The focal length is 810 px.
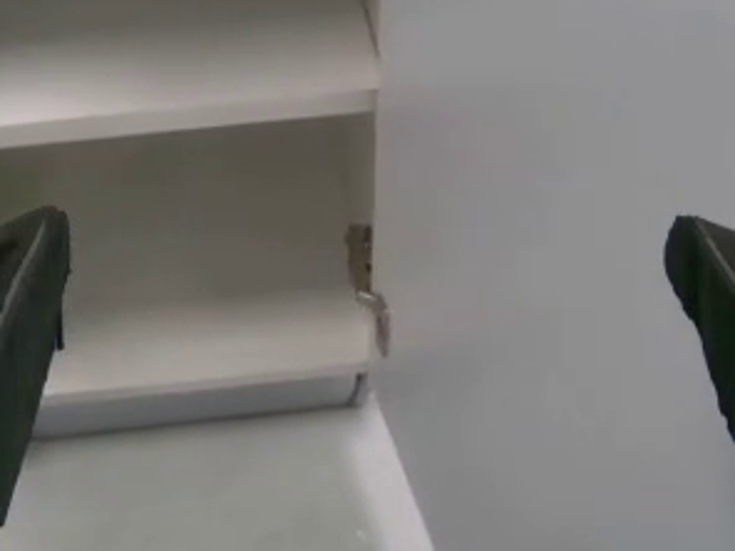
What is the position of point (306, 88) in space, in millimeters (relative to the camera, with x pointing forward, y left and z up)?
(481, 37, 112)

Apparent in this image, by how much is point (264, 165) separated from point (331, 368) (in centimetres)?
23.9

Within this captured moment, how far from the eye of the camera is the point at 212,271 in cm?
74.7

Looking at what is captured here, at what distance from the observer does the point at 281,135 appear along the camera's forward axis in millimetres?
837

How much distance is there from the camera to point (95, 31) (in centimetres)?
51.6

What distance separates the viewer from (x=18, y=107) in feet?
1.537

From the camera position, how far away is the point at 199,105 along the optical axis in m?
0.470

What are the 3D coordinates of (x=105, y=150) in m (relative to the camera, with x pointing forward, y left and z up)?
(0.819, 0.270, 0.129)

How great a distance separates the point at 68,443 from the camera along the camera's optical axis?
2.514 ft

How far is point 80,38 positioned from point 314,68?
15.6 centimetres

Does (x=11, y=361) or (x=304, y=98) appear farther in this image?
(x=304, y=98)

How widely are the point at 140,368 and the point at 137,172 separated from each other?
223 mm

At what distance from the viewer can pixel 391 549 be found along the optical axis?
71.4 cm

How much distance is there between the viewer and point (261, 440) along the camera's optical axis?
77.2cm

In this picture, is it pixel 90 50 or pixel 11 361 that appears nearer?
pixel 11 361

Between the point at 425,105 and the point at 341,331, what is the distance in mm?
340

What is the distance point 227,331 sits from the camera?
28.07 inches

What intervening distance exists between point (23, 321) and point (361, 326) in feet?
2.022

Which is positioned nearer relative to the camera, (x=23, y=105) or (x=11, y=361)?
(x=11, y=361)

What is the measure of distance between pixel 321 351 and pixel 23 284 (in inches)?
23.88

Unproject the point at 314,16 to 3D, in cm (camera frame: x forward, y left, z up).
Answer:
(52.8, 3.6, 17.0)
